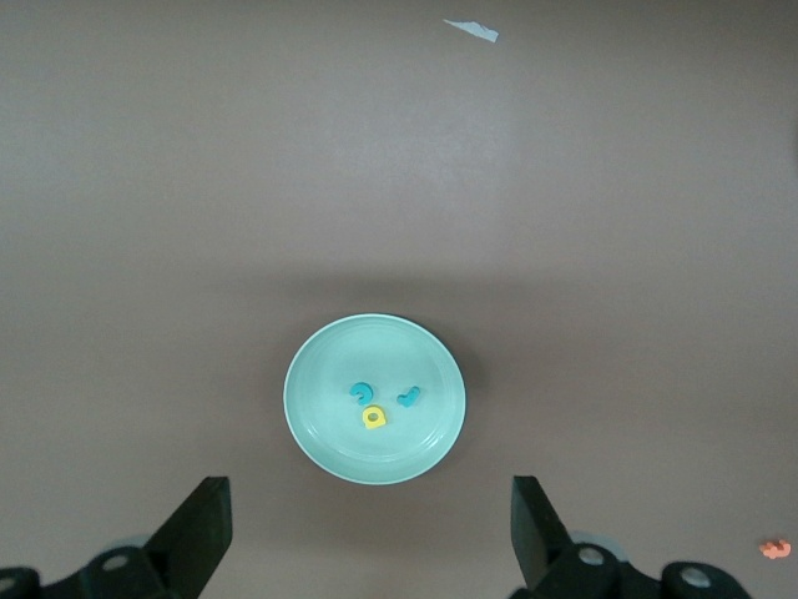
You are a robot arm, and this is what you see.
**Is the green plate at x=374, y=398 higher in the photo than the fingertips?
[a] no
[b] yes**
[b]

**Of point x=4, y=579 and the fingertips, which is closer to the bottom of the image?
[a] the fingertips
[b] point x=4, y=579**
[b]

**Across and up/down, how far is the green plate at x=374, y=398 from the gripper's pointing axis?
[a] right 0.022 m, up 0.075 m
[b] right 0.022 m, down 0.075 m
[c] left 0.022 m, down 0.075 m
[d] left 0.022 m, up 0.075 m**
[c]

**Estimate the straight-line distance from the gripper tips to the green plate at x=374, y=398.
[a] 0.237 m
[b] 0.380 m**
[b]

